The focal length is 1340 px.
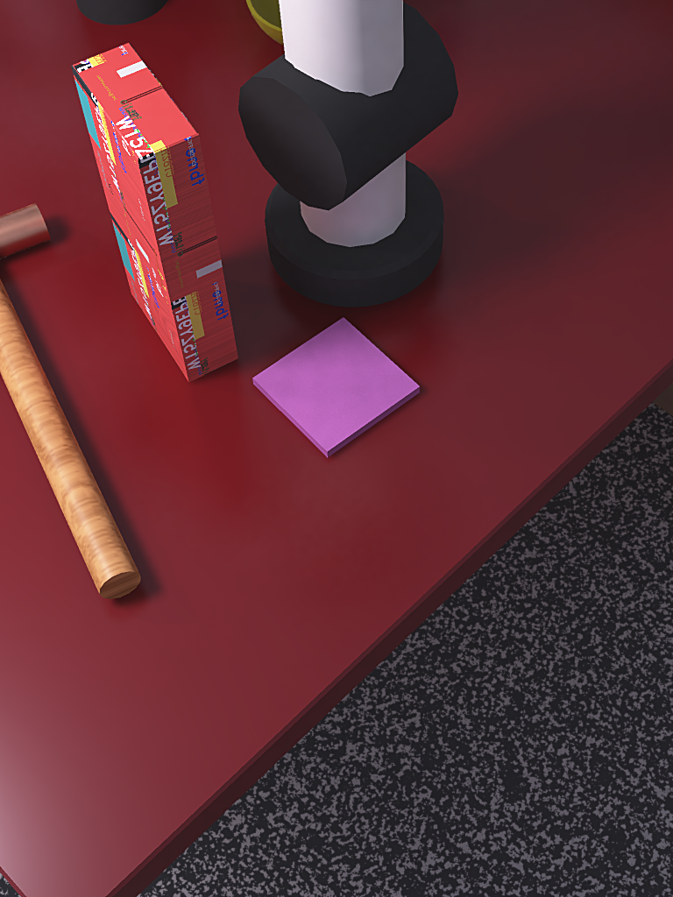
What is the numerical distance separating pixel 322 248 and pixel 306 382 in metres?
0.09

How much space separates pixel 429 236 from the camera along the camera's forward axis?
864mm

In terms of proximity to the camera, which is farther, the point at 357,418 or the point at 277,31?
the point at 277,31

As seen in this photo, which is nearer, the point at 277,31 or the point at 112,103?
the point at 112,103

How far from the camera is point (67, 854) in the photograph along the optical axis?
2.239 feet

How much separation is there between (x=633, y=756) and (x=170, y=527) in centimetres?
79.9

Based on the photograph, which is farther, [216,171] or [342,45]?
[216,171]

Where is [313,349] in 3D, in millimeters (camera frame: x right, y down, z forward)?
(-15, -63, 852)

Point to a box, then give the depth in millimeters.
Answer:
(159, 208), 723 millimeters

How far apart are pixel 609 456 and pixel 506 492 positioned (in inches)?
34.16

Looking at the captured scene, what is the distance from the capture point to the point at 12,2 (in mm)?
1074

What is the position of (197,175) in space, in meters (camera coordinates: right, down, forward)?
(-0.075, -0.147, 0.720)

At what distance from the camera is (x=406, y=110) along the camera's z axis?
779mm

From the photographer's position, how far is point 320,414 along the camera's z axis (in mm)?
822

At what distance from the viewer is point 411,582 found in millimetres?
761

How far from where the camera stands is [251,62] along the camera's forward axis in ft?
3.34

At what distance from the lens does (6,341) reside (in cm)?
84.3

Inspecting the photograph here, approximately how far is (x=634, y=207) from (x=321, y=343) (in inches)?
9.60
